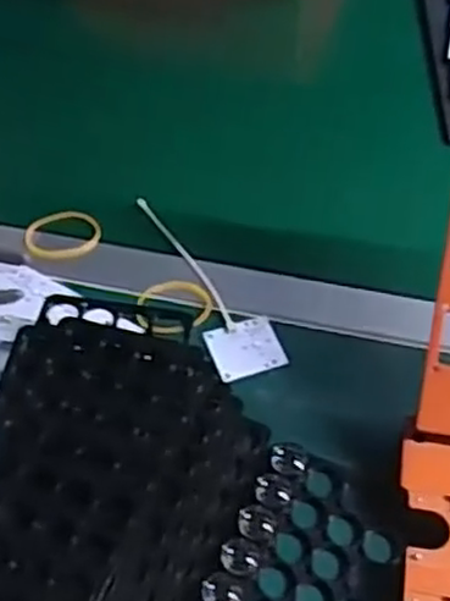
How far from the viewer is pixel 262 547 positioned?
19.39 inches

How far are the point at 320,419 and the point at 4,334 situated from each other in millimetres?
217

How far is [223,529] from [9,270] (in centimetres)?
25.5

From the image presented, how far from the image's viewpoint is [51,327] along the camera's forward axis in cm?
53.0

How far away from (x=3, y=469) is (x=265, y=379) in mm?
192

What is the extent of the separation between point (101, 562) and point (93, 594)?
0.66 inches

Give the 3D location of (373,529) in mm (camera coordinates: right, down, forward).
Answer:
(90, 138, 503)

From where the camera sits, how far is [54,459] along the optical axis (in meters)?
0.466

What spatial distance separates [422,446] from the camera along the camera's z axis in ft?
1.648

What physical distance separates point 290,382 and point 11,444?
195 mm

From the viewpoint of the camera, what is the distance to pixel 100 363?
50.6 cm

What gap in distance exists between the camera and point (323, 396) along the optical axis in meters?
0.566

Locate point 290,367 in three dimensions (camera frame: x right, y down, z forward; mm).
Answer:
(45, 47, 581)

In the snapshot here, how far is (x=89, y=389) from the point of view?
1.622 ft

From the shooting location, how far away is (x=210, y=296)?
61.2cm

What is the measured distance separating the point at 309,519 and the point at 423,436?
0.085 metres

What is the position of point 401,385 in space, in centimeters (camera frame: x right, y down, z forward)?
(11.7, 5.7, 56.2)

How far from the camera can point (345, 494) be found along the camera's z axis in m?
0.518
